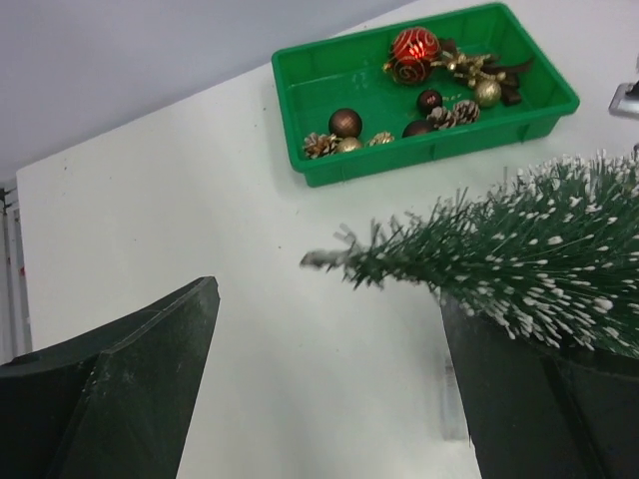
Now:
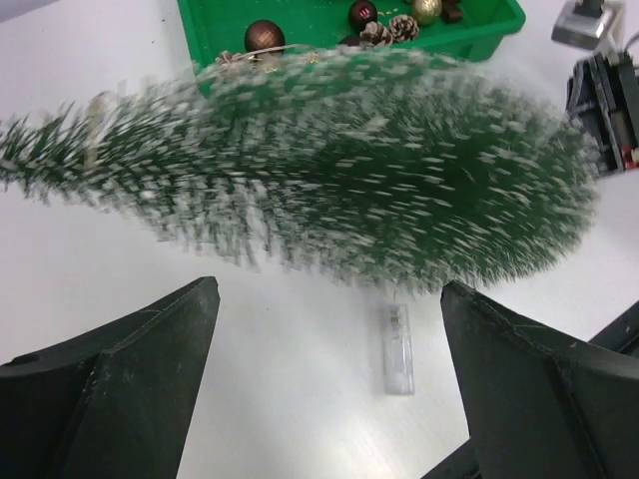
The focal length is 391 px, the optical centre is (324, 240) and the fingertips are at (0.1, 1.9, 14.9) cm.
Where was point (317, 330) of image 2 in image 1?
[379, 373]
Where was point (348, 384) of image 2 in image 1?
[406, 427]
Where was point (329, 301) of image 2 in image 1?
[391, 347]
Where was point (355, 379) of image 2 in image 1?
[413, 422]
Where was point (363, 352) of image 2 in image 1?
[421, 398]
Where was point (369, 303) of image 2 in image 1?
[428, 351]
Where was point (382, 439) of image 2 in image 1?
out of view
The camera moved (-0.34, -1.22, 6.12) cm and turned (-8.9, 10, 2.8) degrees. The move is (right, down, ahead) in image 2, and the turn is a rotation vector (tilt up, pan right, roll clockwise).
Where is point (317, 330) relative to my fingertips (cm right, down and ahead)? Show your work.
Same point in image 1: (379, 373)
Lens distortion: small
Without the rotation = (379, 373) rotated by (8.9, -10, -2.8) degrees = (314, 306)
Disparity in y = 306 - 330 = -24 px
Pixels from centre = 306 - 240 = 66 px
Depth = (focal length · move down - pixels from centre · move ahead) / disparity = (391 · (-1.22) - 66 · 6.12) / (-24) = (-477.02 - 403.92) / (-24) = -880.94 / (-24) = 36.7 cm
Right of the camera = (x - centre x) · depth / focal length = (317 - 324) · 36.7 / 391 = -0.7 cm
Down from the camera = (y - centre y) · depth / focal length = (330 - 240) · 36.7 / 391 = 8.4 cm
Offset = (right, down, depth) - fingertips = (-0.7, 8.4, 36.7) - (0.1, 1.9, 14.9) = (-0.8, 6.5, 21.8) cm
Between the fingers? no
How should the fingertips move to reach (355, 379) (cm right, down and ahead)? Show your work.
Same point in image 1: (413, 422)
Lens distortion: small
Without the rotation = (413, 422) rotated by (8.9, -10, -2.8) degrees = (347, 347)
Disparity in y = 347 - 379 = -32 px
Pixels from centre = 347 - 240 = 107 px
Depth = (focal length · move down - pixels from centre · move ahead) / disparity = (391 · (-1.22) - 107 · 6.12) / (-32) = (-477.02 - 654.84) / (-32) = -1131.86 / (-32) = 35.4 cm
Right of the camera ≈ 2.8 cm
Down from the camera ≈ 12.7 cm
Offset = (right, down, depth) - fingertips = (2.8, 12.7, 35.4) - (0.1, 1.9, 14.9) = (2.7, 10.8, 20.5) cm
Between the fingers? no
